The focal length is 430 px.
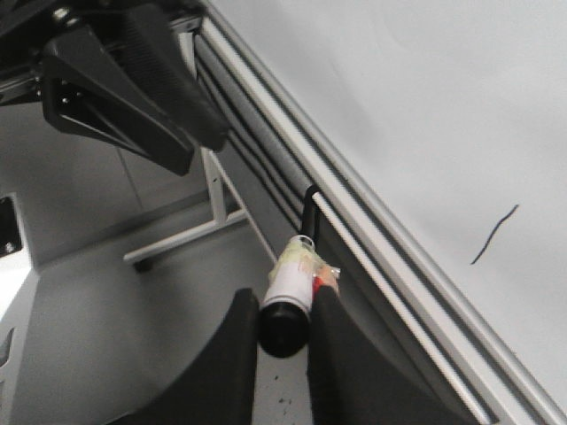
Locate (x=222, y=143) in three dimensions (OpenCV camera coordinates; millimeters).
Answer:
(-30, -28, 203)

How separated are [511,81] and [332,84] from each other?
18.6 centimetres

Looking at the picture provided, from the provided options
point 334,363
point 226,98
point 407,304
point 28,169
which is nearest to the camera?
point 334,363

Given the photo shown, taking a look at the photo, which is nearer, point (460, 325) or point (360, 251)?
point (460, 325)

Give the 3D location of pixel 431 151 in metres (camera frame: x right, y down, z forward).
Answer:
(0.101, -0.036, 0.306)

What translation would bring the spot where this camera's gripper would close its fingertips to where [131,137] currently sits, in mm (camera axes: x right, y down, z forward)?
(-70, -61, 77)

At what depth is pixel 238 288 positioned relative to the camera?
1289mm

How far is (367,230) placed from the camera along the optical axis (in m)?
0.433

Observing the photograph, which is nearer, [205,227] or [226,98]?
[226,98]

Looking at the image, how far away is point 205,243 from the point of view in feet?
4.491

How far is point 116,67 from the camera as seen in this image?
0.589 feet

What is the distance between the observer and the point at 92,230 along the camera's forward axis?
4.152 feet

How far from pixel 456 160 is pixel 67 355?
46.74 inches

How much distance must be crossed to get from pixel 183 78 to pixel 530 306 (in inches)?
9.79

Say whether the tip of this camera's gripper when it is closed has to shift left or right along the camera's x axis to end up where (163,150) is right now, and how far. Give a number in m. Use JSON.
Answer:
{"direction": "left", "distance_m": 0.055}

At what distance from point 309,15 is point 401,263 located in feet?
0.790

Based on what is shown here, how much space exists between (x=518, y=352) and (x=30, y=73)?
1.096ft

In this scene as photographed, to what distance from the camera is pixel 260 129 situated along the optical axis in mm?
611

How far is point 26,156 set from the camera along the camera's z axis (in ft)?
3.143

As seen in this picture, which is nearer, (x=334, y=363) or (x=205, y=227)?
(x=334, y=363)

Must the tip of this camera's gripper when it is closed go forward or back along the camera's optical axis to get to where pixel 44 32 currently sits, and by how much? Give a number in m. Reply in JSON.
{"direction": "forward", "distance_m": 0.060}

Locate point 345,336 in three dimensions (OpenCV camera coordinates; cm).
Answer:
(1.2, 2.6, 8.6)

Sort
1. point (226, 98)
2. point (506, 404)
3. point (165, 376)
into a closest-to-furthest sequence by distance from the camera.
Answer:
1. point (506, 404)
2. point (226, 98)
3. point (165, 376)

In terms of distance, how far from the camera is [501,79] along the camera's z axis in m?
0.234

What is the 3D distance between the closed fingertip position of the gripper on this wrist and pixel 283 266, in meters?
0.019

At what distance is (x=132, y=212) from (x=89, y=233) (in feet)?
0.446

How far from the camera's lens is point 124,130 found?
19.4 centimetres
